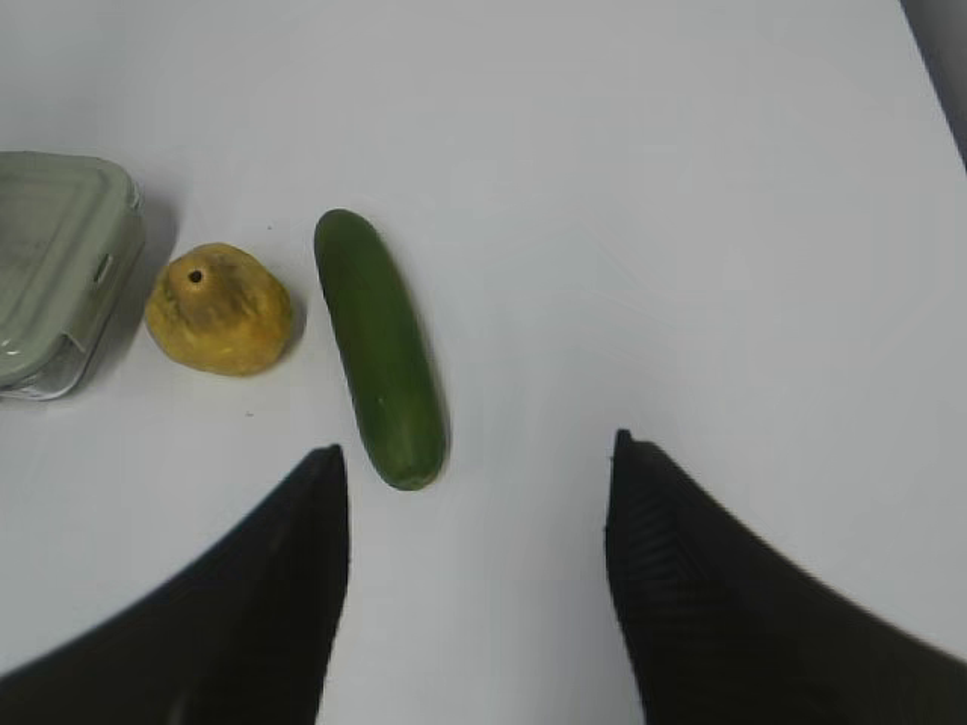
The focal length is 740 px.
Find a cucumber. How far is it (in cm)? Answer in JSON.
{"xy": [401, 419], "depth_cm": 35.1}
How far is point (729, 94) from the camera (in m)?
0.517
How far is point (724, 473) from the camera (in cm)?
37.6
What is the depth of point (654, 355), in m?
0.411
